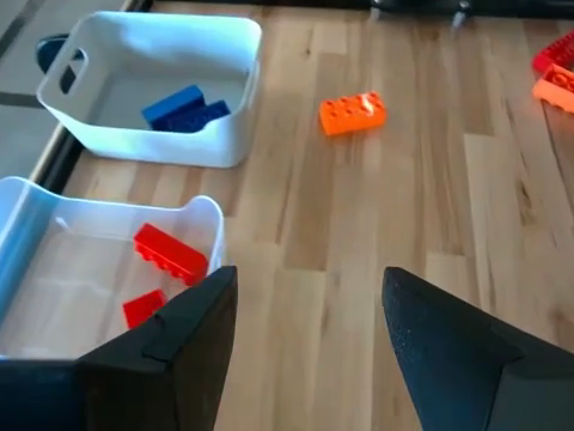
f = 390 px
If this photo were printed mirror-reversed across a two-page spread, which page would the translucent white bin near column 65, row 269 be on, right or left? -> right
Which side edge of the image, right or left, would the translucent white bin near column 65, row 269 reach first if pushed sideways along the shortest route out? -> left
